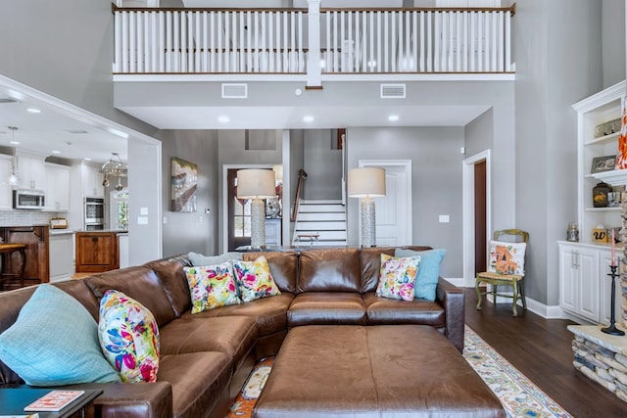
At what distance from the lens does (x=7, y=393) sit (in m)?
1.11

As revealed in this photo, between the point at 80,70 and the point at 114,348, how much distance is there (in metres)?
3.80

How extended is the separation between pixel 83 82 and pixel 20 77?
0.93 meters

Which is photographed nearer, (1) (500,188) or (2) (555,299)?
(2) (555,299)

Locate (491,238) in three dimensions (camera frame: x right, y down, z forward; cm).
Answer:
(246, 41, 493)

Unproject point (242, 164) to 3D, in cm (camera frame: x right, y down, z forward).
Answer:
(-174, -108, 872)

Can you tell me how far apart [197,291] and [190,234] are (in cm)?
422

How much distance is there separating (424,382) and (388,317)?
4.13ft

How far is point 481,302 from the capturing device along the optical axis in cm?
463

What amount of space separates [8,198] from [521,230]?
9048 mm

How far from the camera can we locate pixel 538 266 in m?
4.17

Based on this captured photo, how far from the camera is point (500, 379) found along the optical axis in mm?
2537

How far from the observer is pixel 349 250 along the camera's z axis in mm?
3658

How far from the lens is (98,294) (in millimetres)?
2029

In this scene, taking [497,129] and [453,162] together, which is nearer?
[497,129]

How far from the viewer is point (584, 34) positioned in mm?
4035

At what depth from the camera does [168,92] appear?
4.71 m

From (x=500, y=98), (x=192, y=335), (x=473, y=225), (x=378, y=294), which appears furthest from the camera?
(x=473, y=225)

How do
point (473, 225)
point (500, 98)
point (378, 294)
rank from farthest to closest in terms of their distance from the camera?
point (473, 225), point (500, 98), point (378, 294)

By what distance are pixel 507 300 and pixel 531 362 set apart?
2.05 metres

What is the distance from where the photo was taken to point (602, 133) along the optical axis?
3740mm

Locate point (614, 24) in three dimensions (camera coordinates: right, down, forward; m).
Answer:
(3.24, -1.98, 3.83)

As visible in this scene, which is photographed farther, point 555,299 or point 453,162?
point 453,162
